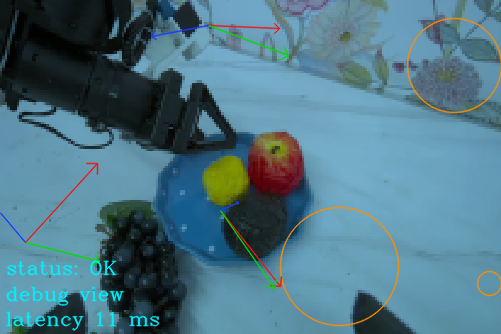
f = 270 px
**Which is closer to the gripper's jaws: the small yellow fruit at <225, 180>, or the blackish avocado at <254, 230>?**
blackish avocado

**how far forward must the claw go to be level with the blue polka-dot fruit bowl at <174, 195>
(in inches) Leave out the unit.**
9.4

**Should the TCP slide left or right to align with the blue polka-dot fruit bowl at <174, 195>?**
left

